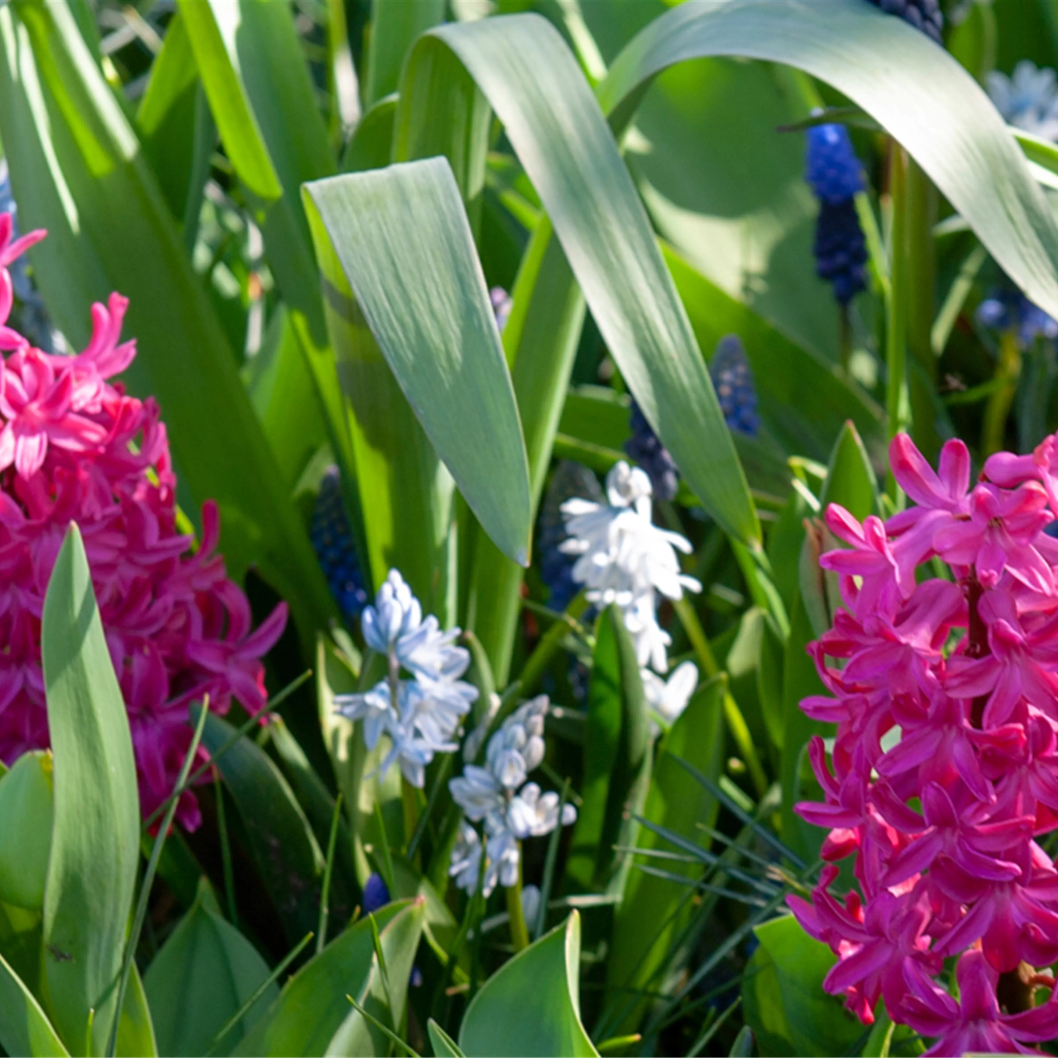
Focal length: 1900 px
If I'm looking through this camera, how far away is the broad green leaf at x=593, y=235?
44.3 centimeters

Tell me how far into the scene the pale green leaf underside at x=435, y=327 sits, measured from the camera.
42.5 centimeters

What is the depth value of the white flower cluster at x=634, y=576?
48.3 centimeters

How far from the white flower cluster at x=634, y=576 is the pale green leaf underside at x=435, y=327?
9.5 centimeters

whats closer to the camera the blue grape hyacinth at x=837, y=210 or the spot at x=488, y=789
The spot at x=488, y=789

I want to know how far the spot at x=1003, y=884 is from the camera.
36.0 centimeters

